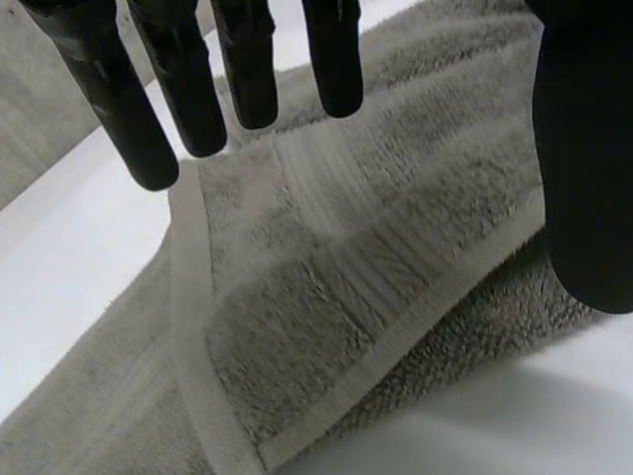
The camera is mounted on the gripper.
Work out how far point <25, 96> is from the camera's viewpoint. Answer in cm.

63.3 cm

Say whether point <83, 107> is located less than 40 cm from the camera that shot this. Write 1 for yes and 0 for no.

0

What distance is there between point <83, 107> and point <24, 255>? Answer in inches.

11.5 in

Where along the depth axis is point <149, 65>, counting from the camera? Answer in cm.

71.8 cm

